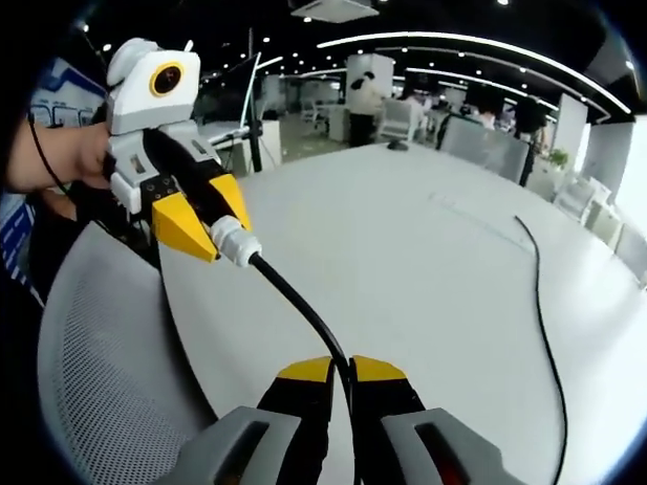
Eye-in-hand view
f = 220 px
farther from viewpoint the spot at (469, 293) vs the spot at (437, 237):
the spot at (437, 237)
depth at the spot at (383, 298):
0.271 meters
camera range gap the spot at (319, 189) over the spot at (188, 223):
0.428 meters
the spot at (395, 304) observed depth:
0.261 meters
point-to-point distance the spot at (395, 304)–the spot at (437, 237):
0.187 meters
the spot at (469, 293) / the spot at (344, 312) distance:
0.186 meters
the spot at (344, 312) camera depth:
0.256 meters
